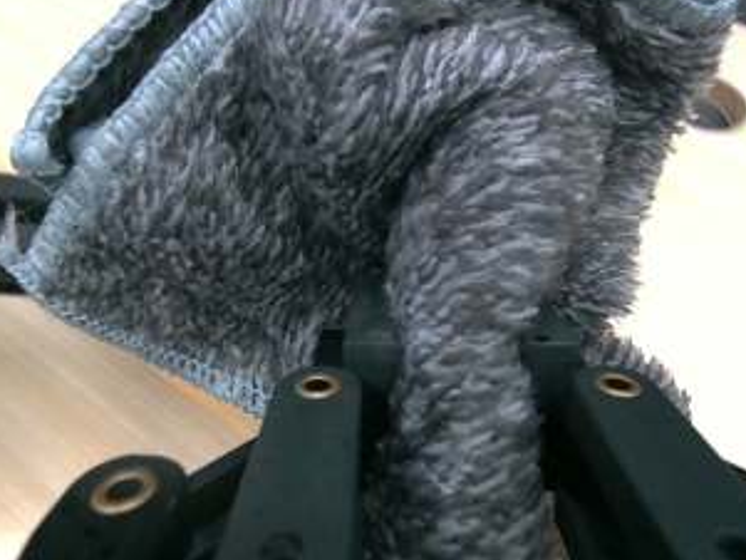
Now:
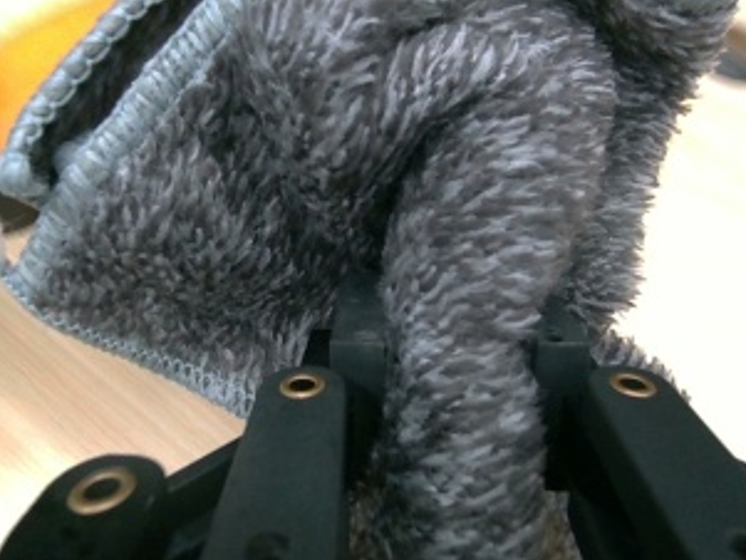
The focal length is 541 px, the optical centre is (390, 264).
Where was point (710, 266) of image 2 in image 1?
[693, 302]
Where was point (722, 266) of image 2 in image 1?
[704, 301]
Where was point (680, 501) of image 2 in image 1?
on the gripper
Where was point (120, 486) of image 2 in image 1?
on the gripper
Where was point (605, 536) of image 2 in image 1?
on the gripper
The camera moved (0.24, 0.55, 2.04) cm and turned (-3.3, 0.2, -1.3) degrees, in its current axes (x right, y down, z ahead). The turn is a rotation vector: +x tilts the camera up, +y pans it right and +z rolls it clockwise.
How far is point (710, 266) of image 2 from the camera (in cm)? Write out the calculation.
Same point in image 1: (693, 302)
Lens distortion: small
Corrected for the turn = (693, 302) rotated by (3.3, -0.2, 1.3) degrees = (689, 278)
Shift in x = 689 - 710 = -21 px
Pixels from centre = 689 - 390 = 299 px
Depth = (focal length · move right - pixels from centre · move ahead) / shift = (541 · 0.24 - 299 · 2.04) / (-21) = (129.84 - 609.96) / (-21) = -480.12 / (-21) = 22.9 cm
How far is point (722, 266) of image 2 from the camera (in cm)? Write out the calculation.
Same point in image 1: (704, 301)
Lens distortion: small
Corrected for the turn = (704, 301) rotated by (3.3, -0.2, 1.3) degrees = (700, 277)
Shift in x = 700 - 722 = -22 px
Pixels from centre = 700 - 390 = 310 px
Depth = (focal length · move right - pixels from centre · move ahead) / shift = (541 · 0.24 - 310 · 2.04) / (-22) = (129.84 - 632.4) / (-22) = -502.56 / (-22) = 22.8 cm
